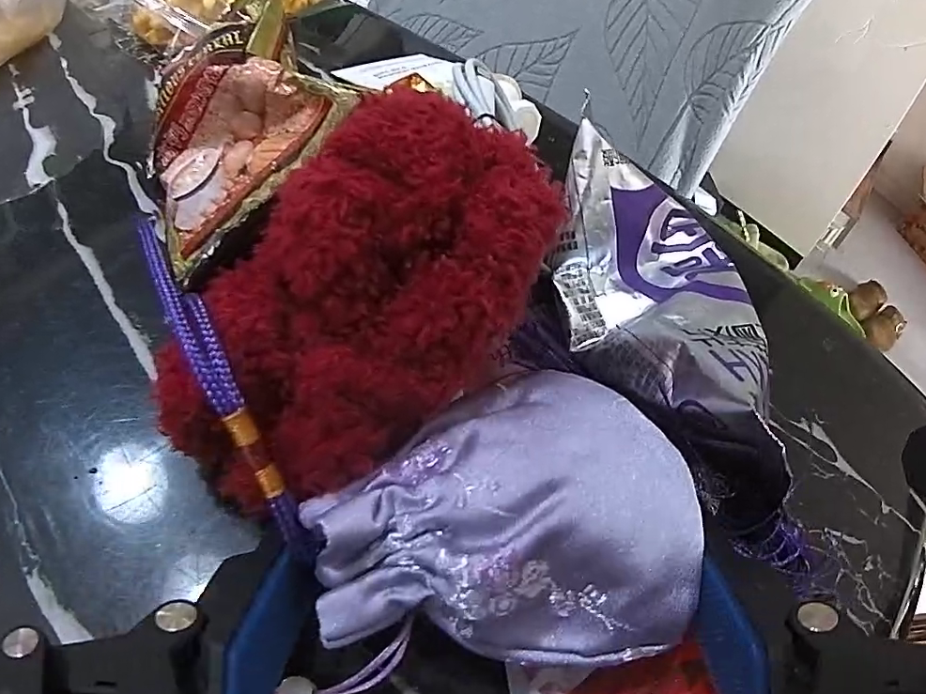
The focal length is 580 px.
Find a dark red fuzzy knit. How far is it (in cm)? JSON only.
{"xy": [391, 269], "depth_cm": 9.4}
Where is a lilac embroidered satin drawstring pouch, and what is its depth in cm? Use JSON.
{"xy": [537, 519], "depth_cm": 8.7}
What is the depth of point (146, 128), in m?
0.198
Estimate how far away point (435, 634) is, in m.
0.115
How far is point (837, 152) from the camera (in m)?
1.230
